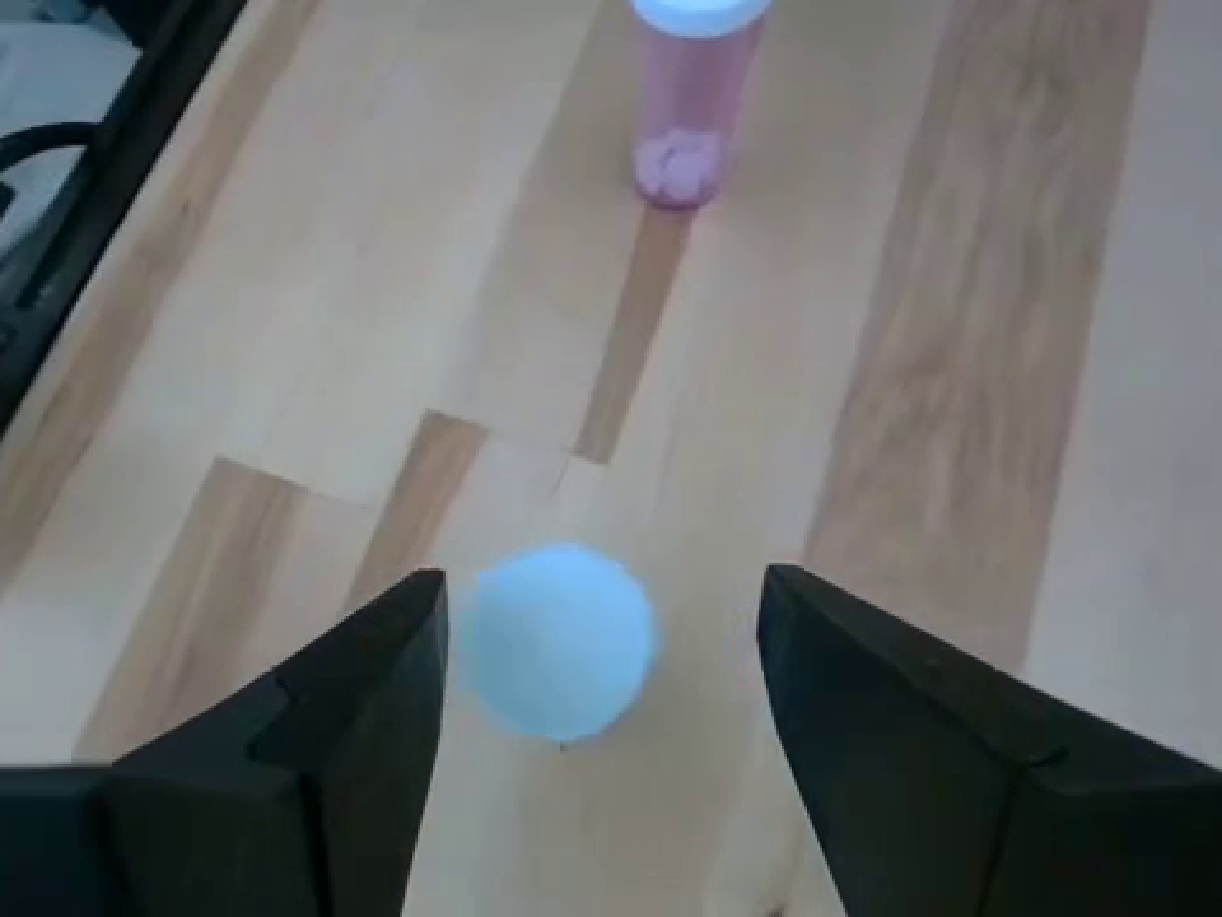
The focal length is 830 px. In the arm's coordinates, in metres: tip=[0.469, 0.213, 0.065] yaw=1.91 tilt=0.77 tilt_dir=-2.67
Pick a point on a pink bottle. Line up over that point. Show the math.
Pink bottle: pixel (686, 75)
Going straight down, the gripper lands at: (613, 604)
Error right in the image ≈ 0.017 m
Error up in the image ≈ 0.105 m
Image right, in the arm's axes = (cos(yaw), sin(yaw)) = (cos(1.91), sin(1.91)) = (-0.333, 0.943)
Image up, in the arm's axes = (-sin(yaw), cos(yaw)) = (-0.943, -0.333)
Move = error right × image right + error up × image up = 0.017 × (-0.333, 0.943) + 0.105 × (-0.943, -0.333) = (-0.105, -0.019) m
New position = tip + move = (0.469, 0.213) + (-0.105, -0.019) = (0.364, 0.194) m
Distance to move = √((-0.105)² + (-0.019)²) = 0.107 m
Lined up already (within 0.02 m)? 0.107 ≥ 0.02, so no
